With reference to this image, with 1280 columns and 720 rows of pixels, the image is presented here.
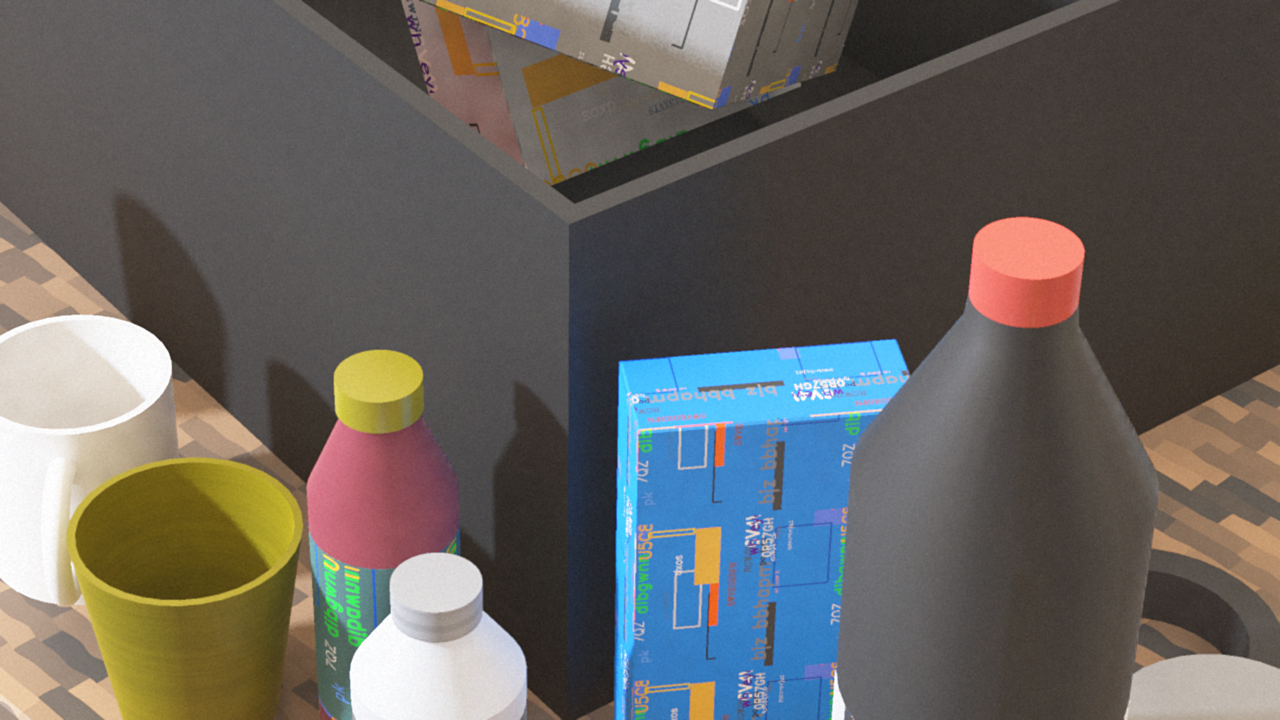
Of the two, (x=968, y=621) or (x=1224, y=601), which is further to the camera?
(x=1224, y=601)

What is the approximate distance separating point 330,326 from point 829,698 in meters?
0.24

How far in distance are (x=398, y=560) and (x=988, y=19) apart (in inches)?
19.29

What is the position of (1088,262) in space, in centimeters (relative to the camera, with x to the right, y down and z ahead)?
(17.3, -3.8, 121.9)

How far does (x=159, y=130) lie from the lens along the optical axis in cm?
126.0

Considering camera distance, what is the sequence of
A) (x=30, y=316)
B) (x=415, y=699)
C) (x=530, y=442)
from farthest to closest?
(x=30, y=316)
(x=530, y=442)
(x=415, y=699)

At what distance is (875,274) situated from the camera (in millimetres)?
1139

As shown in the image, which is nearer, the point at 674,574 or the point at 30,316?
the point at 674,574

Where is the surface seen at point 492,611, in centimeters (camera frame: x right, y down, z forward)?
(-5.5, 9.3, 117.2)

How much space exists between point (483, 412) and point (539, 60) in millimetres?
299

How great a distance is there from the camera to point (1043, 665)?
2.913ft

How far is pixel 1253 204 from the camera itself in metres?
1.27

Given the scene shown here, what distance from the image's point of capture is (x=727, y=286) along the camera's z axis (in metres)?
1.09

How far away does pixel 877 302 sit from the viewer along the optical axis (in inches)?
45.21

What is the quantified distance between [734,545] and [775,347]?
9.9cm

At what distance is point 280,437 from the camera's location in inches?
50.05

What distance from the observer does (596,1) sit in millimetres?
1250
